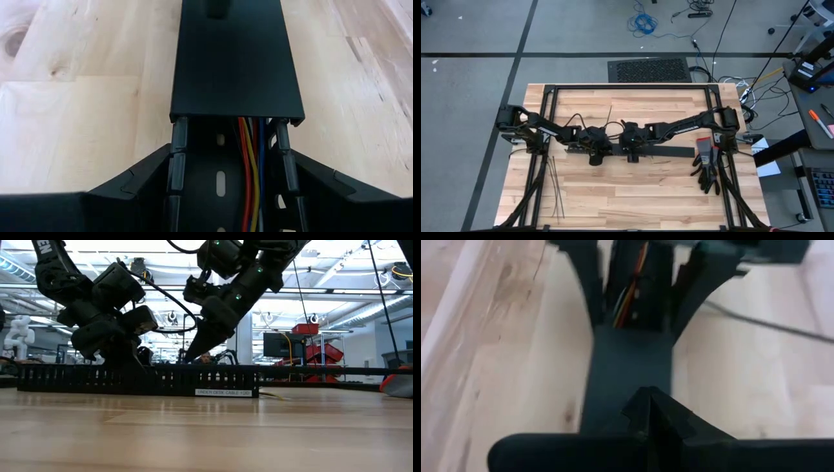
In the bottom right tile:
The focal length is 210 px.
[request] Compute the depth of the cover at (621, 369) in camera coordinates.
(1) 7 centimeters (2) 12 centimeters
[reply] (2)
[request] Which sits in front relative to the camera, the surface at (633, 405) or the surface at (484, 437)?
(1) the surface at (484, 437) (2) the surface at (633, 405)
[reply] (2)
[request] Checking: how far is the surface at (566, 323) from my camera right now?
(1) 19 centimeters (2) 34 centimeters
[reply] (1)
[request] Kindly provide the distance between the surface at (765, 367) and the cover at (621, 369).
(1) 59 centimeters (2) 14 centimeters (3) 23 centimeters (4) 37 centimeters
[reply] (2)
[request] Which is at a greater distance from the camera, the surface at (646, 275) or the surface at (765, 371)?
(1) the surface at (765, 371) (2) the surface at (646, 275)
[reply] (1)
[request] Depth reading at the surface at (569, 362)?
(1) 11 centimeters (2) 27 centimeters (3) 7 centimeters (4) 17 centimeters
[reply] (4)
[request] I'd like the distance from the camera to the surface at (765, 367).
(1) 18 centimeters (2) 75 centimeters (3) 9 centimeters (4) 37 centimeters
[reply] (1)
